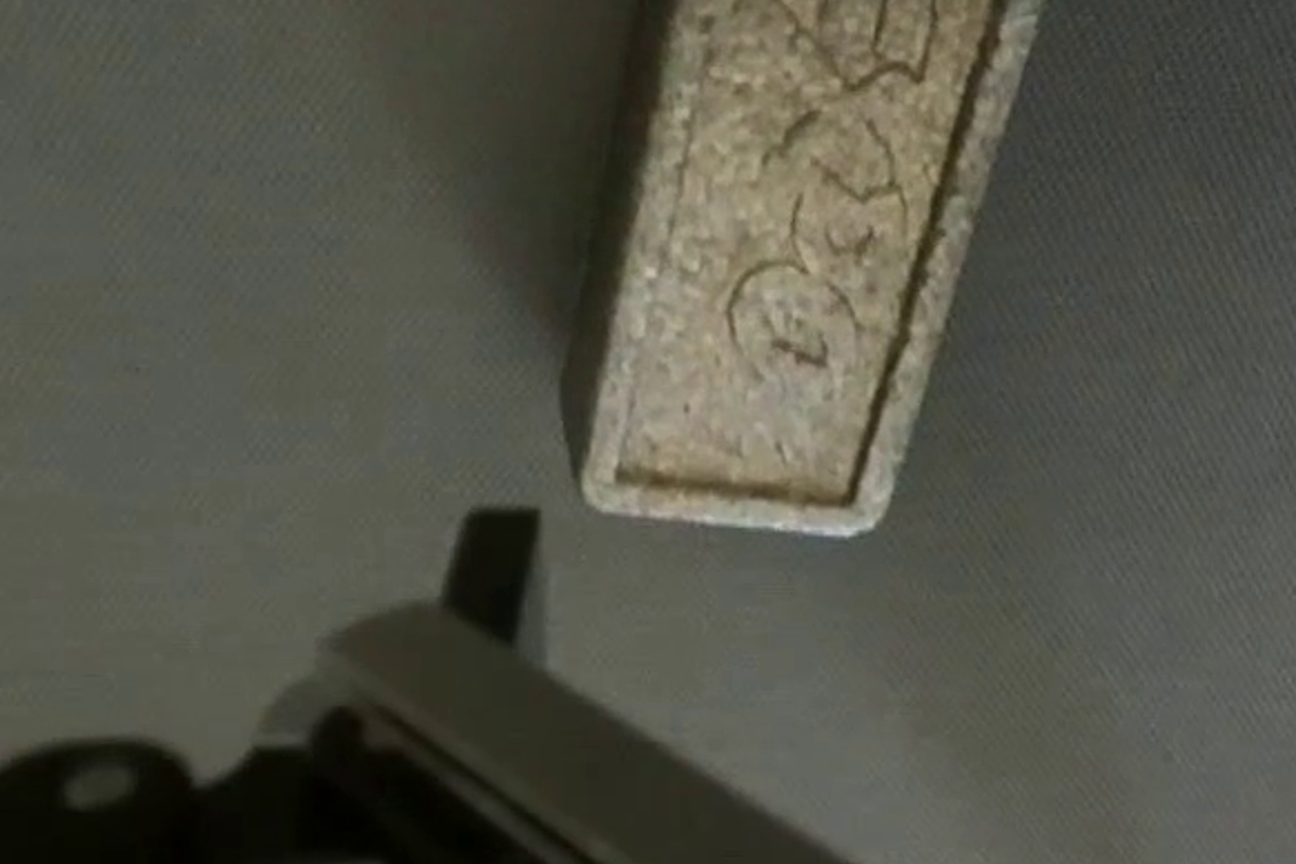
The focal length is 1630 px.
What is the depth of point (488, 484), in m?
0.278
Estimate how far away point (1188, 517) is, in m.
0.294
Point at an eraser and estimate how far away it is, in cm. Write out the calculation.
Position in the image: (840, 110)
Opposite edges: (650, 46), (1000, 133)
Apparent size = sqrt((1000 - 650)^2 + (133 - 46)^2) = 361 px
Actual size ≈ 4.9 cm
Depth = focal length * actual size / apparent size = 1630 * 4.9 / 361 = 22.1 cm
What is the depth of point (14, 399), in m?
0.264
